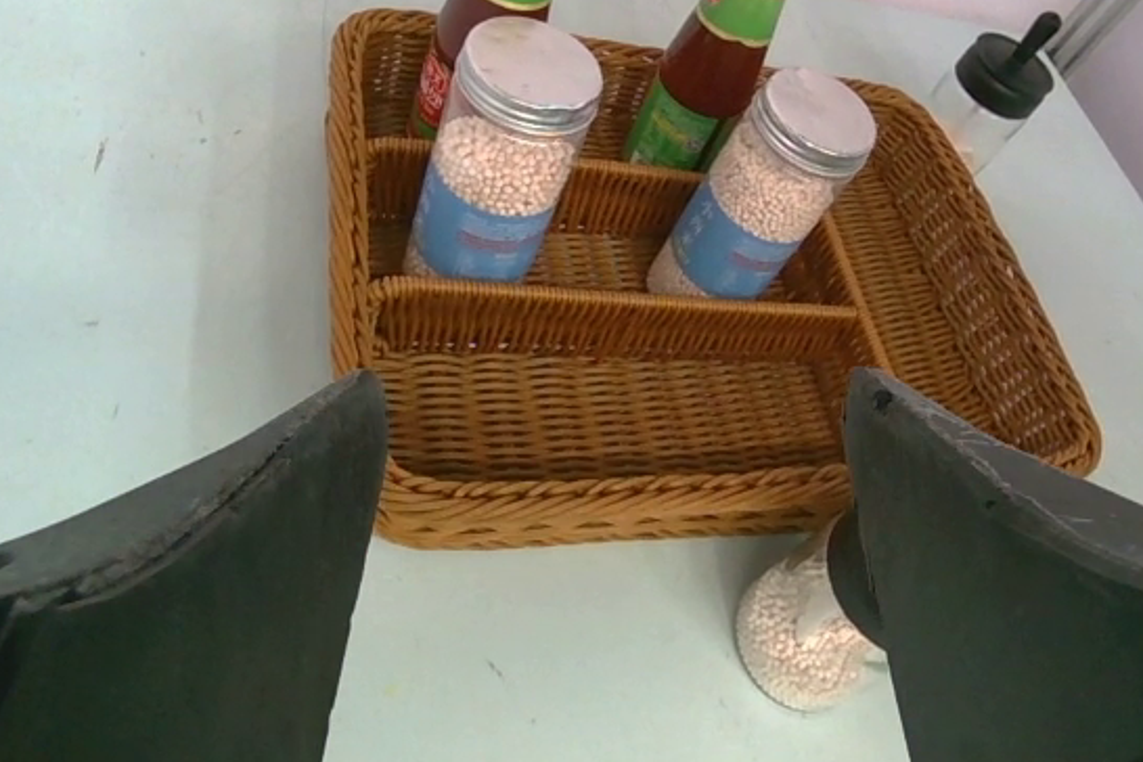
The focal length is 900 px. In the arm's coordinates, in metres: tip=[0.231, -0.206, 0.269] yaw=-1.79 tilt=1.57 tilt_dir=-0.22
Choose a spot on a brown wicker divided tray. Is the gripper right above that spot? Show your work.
Brown wicker divided tray: pixel (616, 413)
Going straight down, the gripper lands at: (377, 744)
Error right in the image ≈ 0.091 m
Error up in the image ≈ 0.157 m
Image right, in the arm's axes = (cos(yaw), sin(yaw)) = (cos(-1.79), sin(-1.79)) = (-0.217, -0.976)
Image up, in the arm's axes = (-sin(yaw), cos(yaw)) = (0.976, -0.217)
Move = error right × image right + error up × image up = 0.091 × (-0.217, -0.976) + 0.157 × (0.976, -0.217) = (0.133, -0.123) m
New position = tip + move = (0.231, -0.206) + (0.133, -0.123) = (0.364, -0.329) m
Length of the move = √(0.133² + (-0.123)²) = 0.181 m
Lined up (within 0.02 m)? 0.181 ≥ 0.02, so no
